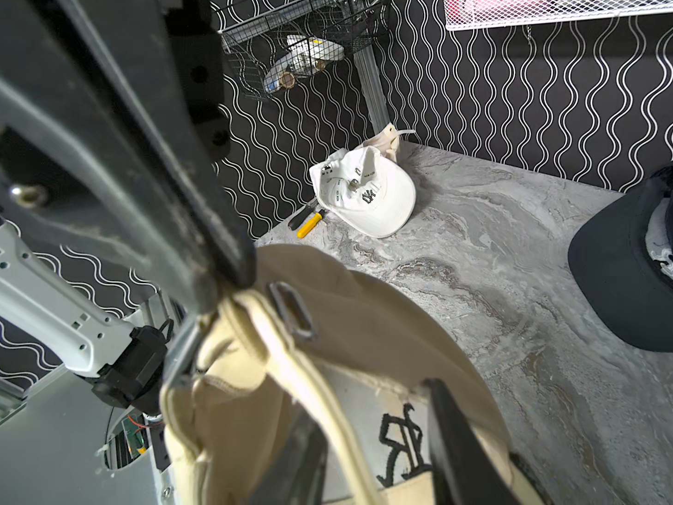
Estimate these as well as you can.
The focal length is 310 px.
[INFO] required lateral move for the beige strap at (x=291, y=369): Left.
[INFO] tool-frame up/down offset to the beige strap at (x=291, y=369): Up 1.1 inches.
